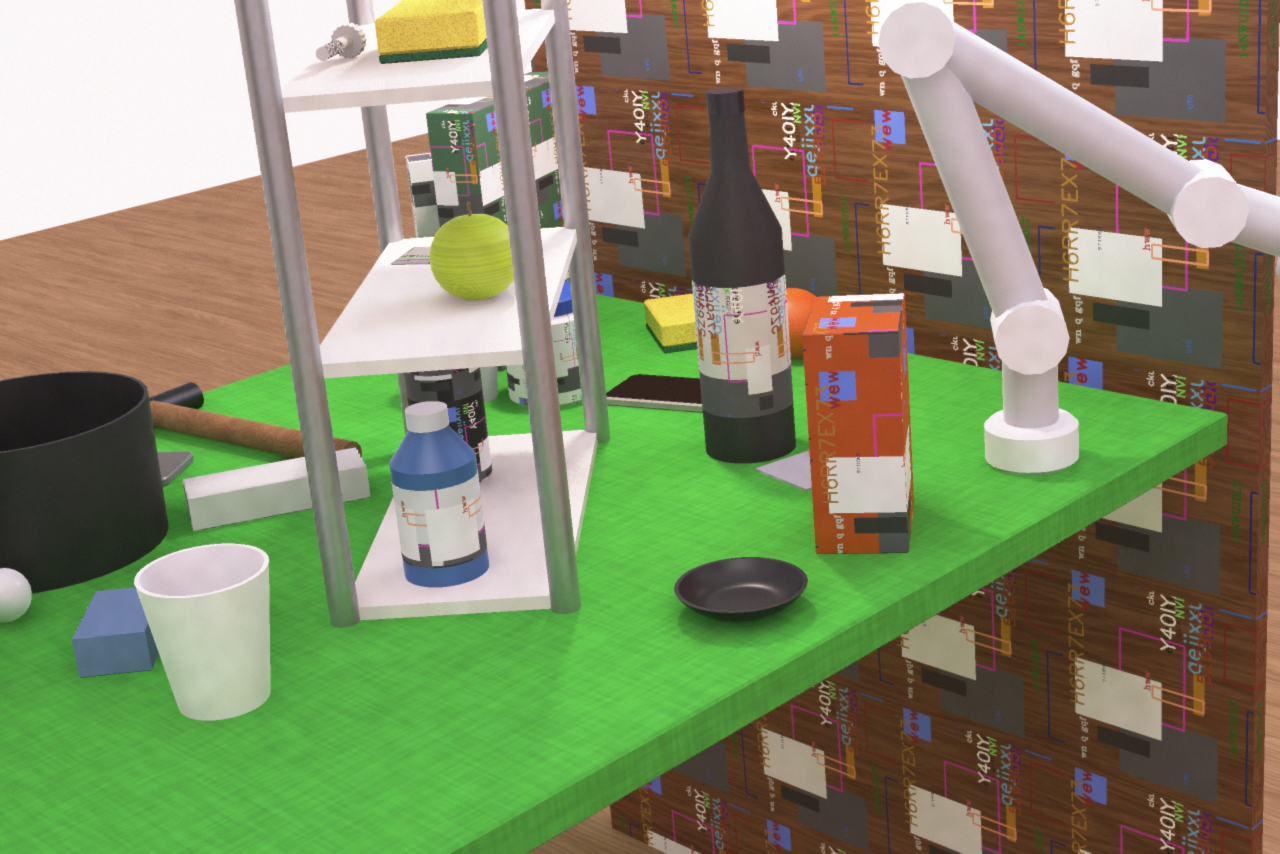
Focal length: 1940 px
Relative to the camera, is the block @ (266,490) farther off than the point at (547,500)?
yes
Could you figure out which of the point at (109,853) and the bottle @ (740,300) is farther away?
bottle @ (740,300)
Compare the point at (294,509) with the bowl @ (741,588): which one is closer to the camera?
bowl @ (741,588)
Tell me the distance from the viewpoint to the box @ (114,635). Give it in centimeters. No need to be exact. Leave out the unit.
131
